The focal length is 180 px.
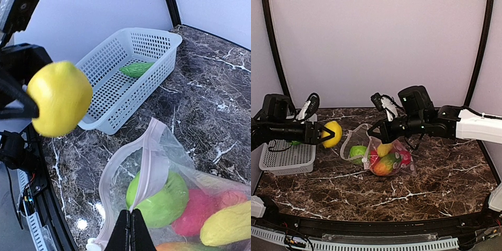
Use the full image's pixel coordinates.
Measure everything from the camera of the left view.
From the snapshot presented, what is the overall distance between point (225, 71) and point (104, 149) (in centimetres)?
38.8

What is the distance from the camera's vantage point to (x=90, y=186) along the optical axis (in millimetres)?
398

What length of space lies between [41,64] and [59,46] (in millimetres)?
418

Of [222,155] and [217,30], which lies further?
[217,30]

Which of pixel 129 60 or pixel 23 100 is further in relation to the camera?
pixel 129 60

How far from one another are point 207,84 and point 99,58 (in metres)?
0.344

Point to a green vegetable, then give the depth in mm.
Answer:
(137, 69), 499 mm

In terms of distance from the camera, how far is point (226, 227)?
0.164 metres

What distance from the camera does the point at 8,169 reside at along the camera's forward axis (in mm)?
551

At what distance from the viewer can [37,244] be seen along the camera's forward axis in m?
0.353

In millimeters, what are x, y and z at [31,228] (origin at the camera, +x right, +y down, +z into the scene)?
(-254, 276, 384)

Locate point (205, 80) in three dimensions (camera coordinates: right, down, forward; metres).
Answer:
(0.216, -0.122, 0.440)

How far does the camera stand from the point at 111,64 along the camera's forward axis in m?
0.581

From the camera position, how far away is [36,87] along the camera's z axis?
137 mm

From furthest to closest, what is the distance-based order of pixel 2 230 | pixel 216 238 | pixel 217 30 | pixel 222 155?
pixel 217 30, pixel 2 230, pixel 222 155, pixel 216 238

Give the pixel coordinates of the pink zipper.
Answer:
(148, 173)

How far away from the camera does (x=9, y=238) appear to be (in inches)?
15.27

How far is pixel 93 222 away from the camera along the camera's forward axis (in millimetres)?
345

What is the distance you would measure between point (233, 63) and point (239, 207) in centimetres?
41.8
